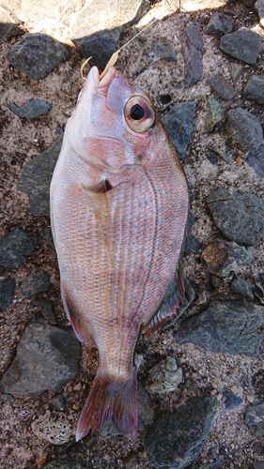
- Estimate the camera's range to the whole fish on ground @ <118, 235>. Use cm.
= 15.8
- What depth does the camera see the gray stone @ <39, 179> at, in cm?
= 19.9
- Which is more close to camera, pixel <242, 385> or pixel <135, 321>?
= pixel <135, 321>
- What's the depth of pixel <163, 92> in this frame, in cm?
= 20.2
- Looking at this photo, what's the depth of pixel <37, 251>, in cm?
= 21.0
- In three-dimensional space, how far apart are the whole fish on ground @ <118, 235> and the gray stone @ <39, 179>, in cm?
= 7.8
